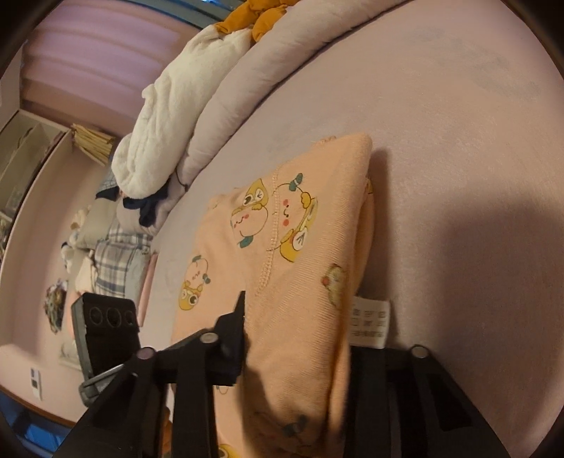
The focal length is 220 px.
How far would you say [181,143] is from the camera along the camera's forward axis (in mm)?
419

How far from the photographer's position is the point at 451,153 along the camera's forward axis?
0.209 feet

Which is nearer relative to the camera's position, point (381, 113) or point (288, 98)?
point (381, 113)

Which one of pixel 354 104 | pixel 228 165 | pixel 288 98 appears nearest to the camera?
pixel 354 104

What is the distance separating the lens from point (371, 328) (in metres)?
0.07

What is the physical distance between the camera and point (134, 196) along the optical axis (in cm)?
52.3

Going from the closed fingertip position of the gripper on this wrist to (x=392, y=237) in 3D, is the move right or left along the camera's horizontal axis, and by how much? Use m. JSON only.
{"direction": "right", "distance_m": 0.044}

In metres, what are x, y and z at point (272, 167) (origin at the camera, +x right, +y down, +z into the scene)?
(-0.008, -0.068, 0.186)

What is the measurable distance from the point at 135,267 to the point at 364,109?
75.2 cm

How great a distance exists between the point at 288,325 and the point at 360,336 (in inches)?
1.09

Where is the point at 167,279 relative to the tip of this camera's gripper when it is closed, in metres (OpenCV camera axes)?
(-0.239, 0.039, 0.277)

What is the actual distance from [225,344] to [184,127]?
18.44 inches

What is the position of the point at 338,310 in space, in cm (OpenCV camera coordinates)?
(1.9, 2.2, 6.7)

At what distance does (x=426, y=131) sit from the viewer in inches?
2.95

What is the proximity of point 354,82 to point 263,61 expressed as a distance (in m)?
0.18

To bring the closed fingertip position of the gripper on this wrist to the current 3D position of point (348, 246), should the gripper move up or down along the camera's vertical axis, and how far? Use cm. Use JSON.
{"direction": "up", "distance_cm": 3.5}

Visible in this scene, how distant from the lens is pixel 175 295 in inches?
12.64

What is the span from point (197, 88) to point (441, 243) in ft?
1.61

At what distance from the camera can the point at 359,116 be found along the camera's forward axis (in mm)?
115

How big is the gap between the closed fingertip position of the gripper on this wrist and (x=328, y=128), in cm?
12.4

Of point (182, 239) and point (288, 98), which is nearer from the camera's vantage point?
point (288, 98)

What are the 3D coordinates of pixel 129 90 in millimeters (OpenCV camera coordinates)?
(-943, -951, 837)

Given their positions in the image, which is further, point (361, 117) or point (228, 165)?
point (228, 165)

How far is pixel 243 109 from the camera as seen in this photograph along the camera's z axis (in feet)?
1.00

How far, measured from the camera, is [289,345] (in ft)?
0.22

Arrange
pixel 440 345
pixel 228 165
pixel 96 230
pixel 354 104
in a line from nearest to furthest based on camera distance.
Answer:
pixel 440 345 < pixel 354 104 < pixel 228 165 < pixel 96 230
